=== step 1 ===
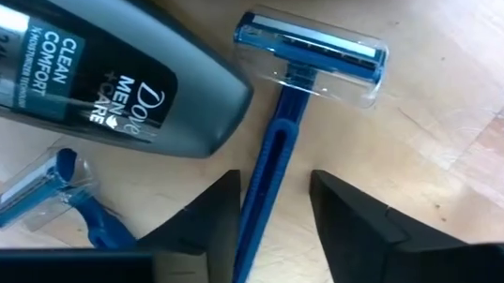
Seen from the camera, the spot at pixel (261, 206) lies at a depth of 10.4cm.
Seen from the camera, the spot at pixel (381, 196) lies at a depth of 10.8cm.
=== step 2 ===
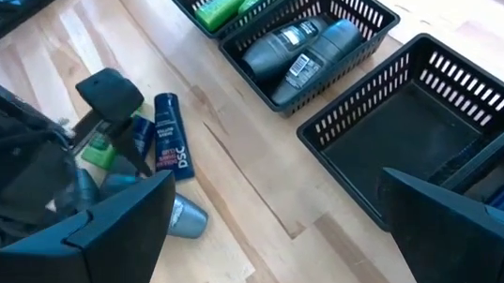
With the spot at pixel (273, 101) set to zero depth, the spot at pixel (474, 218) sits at -26.7cm.
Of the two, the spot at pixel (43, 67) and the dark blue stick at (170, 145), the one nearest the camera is the dark blue stick at (170, 145).
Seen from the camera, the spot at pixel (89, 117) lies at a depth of 26.6cm.
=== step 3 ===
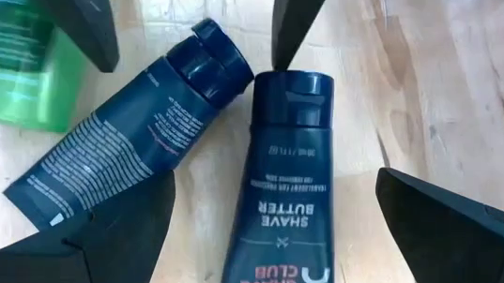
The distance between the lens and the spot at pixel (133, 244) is 7.8cm.
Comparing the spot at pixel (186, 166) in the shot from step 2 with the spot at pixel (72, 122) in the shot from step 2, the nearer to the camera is the spot at pixel (186, 166) in the shot from step 2.
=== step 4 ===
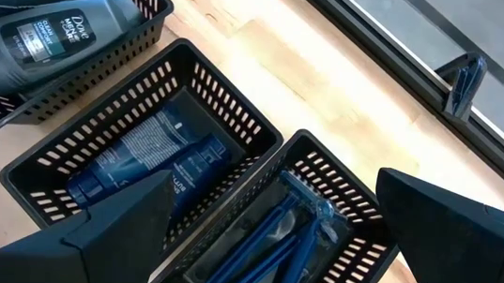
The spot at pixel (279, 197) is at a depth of 26.5cm.
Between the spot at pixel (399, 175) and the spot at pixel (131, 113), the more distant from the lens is the spot at pixel (131, 113).
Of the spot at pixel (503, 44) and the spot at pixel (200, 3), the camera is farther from the spot at pixel (503, 44).
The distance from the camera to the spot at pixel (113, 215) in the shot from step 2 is 7.1cm.
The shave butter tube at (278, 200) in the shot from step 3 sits 10.0cm from the camera.
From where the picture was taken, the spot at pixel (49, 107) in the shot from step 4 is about 23.3cm away.
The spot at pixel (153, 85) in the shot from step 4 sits 24.2cm from the camera.
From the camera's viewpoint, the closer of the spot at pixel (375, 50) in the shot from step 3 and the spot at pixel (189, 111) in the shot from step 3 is the spot at pixel (189, 111) in the shot from step 3.
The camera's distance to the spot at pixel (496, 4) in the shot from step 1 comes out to 8.8cm.
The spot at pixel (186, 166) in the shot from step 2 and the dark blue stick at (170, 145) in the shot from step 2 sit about 3.0cm from each other.
